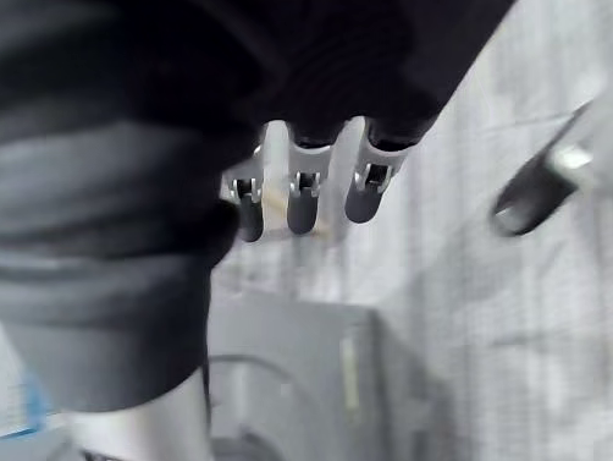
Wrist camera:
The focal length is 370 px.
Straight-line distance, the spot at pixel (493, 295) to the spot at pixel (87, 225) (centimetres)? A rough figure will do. 64 cm
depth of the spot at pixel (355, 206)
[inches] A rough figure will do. 7 in
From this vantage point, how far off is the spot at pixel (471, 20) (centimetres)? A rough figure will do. 7 cm
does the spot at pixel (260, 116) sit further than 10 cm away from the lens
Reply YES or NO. NO
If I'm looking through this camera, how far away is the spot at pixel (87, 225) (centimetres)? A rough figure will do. 5 cm
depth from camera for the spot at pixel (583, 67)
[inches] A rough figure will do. 24 in
